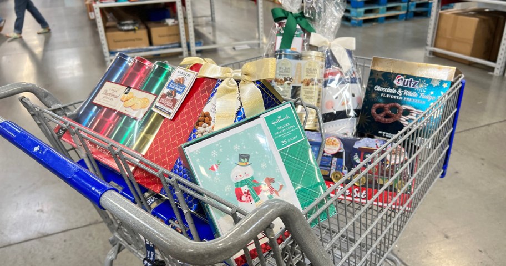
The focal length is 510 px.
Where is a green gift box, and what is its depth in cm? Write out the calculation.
Location: (257, 164)
Endpoints: (183, 163), (318, 165)
Span in pixels = √((318 - 183)² + (165 - 163)²) = 135 px
Actual span ≈ 22.9 cm
Distance from the camera = focal length × actual span / span in pixels = 510 × 22.9 / 135 = 86.5 cm
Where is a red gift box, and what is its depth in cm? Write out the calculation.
Location: (176, 131)
Endpoints: (143, 185), (207, 78)
Span in pixels = √((207 - 143)² + (185 - 78)²) = 125 px
Actual span ≈ 23.9 cm
Distance from the camera = focal length × actual span / span in pixels = 510 × 23.9 / 125 = 97.5 cm
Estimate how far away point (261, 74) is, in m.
0.948
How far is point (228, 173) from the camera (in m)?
0.851
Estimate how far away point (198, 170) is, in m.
0.835
